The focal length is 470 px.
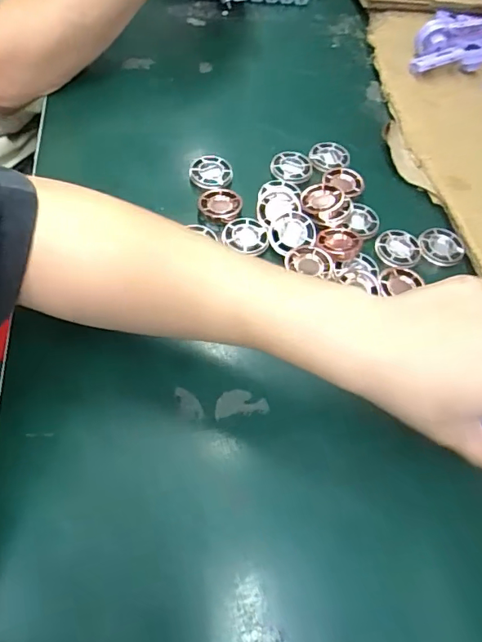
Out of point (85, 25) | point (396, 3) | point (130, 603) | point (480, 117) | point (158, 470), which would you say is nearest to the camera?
point (130, 603)

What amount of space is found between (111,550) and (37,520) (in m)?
0.049

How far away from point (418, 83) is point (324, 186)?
228 millimetres

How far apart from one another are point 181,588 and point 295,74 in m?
0.532

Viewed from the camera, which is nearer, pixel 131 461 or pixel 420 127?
pixel 131 461

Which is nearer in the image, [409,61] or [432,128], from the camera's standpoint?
[432,128]

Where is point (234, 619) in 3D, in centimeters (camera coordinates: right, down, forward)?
(-0.4, 16.9, 26.6)

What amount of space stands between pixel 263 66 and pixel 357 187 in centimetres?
22.5

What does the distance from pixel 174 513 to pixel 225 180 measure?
291 mm

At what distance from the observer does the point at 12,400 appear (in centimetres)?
30.8

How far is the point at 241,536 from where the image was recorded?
293mm

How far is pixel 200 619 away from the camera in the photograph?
26.8 centimetres

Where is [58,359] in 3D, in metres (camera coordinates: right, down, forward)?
(-0.123, 0.026, 0.318)

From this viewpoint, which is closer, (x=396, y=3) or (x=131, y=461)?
(x=131, y=461)

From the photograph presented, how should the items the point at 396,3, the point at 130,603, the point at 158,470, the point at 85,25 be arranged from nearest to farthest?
the point at 130,603
the point at 158,470
the point at 85,25
the point at 396,3

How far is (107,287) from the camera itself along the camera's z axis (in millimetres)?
273

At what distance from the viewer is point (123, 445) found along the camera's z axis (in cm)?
31.5

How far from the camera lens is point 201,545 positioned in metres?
0.291

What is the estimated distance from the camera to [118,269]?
0.872 ft

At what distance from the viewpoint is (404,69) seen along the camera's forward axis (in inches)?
21.70

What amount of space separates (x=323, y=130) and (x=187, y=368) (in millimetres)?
321

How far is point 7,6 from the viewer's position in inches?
17.08

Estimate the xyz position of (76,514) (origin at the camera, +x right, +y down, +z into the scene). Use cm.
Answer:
(-10.3, 12.1, 29.3)
